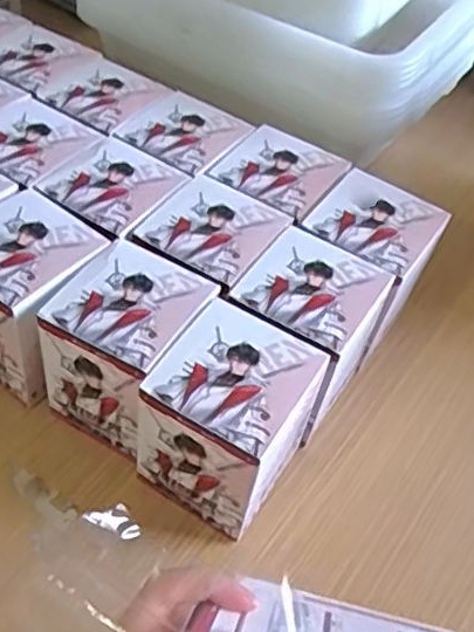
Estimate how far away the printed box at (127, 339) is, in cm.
46.6
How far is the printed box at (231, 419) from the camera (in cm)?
44.2
